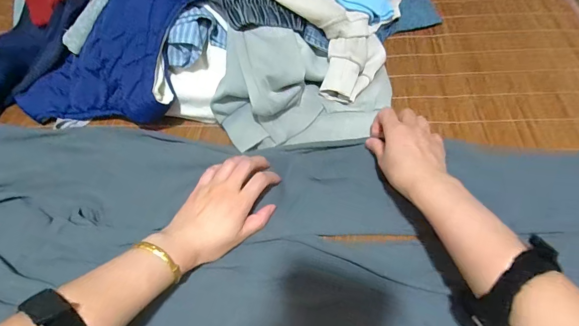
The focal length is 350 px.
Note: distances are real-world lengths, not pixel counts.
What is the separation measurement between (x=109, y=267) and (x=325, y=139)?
0.978ft

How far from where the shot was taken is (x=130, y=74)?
0.46 metres

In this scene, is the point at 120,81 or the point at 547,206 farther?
the point at 120,81

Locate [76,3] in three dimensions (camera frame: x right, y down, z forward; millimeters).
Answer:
(-299, -224, 486)

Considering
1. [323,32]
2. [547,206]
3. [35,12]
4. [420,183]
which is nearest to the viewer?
[420,183]

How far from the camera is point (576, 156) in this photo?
42.7 cm

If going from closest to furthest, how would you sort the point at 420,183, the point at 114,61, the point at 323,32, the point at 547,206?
the point at 420,183 < the point at 547,206 < the point at 114,61 < the point at 323,32

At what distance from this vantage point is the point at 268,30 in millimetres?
468

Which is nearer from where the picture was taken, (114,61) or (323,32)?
(114,61)

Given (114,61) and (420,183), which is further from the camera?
(114,61)

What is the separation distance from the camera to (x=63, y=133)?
0.50 m

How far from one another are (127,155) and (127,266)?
0.672 ft

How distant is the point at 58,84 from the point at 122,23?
0.16 metres

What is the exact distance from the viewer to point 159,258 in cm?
32.4

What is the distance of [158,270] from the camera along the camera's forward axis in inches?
12.48

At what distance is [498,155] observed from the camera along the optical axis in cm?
44.1

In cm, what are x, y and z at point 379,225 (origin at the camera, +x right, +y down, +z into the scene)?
(10.4, 7.2, 39.7)

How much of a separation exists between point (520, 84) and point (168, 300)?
0.55m

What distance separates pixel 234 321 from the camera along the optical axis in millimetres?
351

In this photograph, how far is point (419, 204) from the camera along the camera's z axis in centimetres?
33.4

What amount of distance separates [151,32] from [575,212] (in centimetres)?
53.9

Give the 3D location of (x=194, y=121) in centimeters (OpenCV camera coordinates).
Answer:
(-14.3, -6.1, 51.7)

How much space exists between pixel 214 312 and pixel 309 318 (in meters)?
0.10
